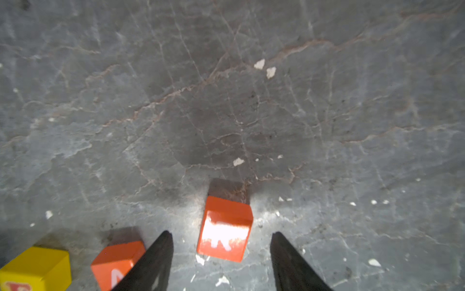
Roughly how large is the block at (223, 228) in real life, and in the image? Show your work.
Real size ≈ 2.8 cm
Edge pixels: (202, 224), (249, 234)
Size in pixels = sqrt((249 - 202)^2 + (234 - 224)^2) = 48 px
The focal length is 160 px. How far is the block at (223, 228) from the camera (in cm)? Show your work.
Distance = focal length * real size / size in pixels = 160 * 2.8 / 48 = 9.3 cm
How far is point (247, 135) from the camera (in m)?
0.098
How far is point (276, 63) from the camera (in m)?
0.088
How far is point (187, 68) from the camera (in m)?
0.090
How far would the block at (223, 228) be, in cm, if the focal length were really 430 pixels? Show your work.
Distance = focal length * real size / size in pixels = 430 * 2.8 / 48 = 25.1 cm
